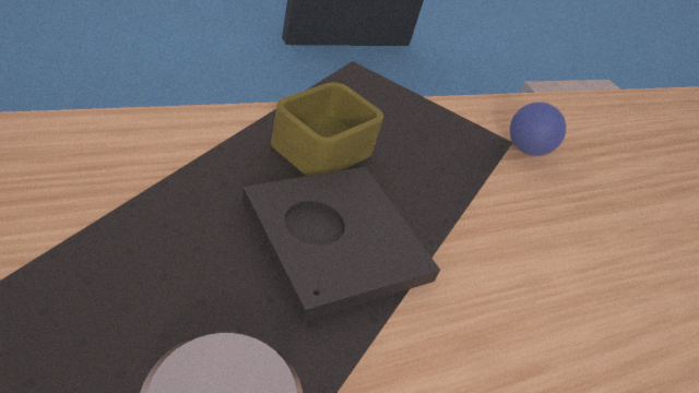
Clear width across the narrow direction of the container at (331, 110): 58 mm
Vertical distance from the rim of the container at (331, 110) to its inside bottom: 36 mm
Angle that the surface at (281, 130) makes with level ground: 90°
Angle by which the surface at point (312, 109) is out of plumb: 0°
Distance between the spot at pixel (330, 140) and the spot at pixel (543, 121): 230 mm
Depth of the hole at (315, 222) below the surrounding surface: 7 mm
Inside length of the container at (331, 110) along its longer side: 73 mm
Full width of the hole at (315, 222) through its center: 47 mm
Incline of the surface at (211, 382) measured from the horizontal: 0°
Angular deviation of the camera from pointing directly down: 49°
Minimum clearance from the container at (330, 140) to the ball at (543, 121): 152 mm
